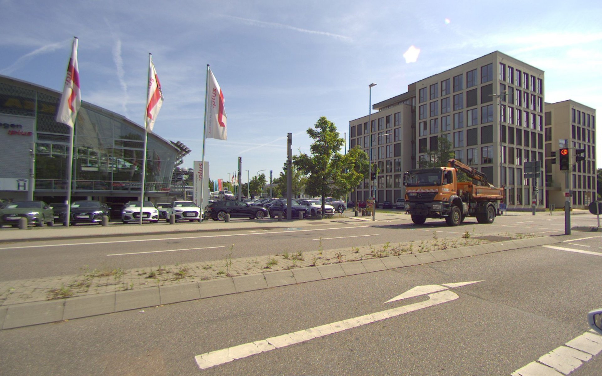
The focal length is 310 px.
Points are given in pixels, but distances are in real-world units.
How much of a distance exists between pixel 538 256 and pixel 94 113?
3704 centimetres

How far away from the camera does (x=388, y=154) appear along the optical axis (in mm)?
75137

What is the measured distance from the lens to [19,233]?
11259 mm

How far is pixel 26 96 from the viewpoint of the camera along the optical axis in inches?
1238

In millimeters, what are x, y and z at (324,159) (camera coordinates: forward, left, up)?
(21577, -1449, 2101)

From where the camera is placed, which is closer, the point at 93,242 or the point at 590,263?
the point at 590,263

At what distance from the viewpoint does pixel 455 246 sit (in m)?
7.38

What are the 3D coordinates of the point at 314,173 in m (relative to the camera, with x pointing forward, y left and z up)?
(20.74, -0.71, 1.10)

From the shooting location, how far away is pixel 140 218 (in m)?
17.7

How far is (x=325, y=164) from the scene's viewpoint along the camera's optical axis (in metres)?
22.7

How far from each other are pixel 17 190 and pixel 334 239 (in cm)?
3159

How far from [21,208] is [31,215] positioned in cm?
51

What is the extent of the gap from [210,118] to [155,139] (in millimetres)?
18644

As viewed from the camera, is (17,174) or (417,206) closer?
(417,206)

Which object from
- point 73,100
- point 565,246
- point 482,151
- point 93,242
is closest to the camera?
point 565,246

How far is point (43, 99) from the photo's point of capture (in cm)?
3055

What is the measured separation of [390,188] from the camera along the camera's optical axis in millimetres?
73911

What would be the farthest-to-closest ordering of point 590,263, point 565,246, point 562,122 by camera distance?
point 562,122, point 565,246, point 590,263

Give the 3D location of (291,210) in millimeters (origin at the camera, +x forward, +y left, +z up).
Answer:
(22726, 881, -1419)

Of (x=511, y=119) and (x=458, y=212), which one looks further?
(x=511, y=119)

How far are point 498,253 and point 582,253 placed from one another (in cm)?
216

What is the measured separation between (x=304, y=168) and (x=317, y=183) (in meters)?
1.90

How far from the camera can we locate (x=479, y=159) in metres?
55.9
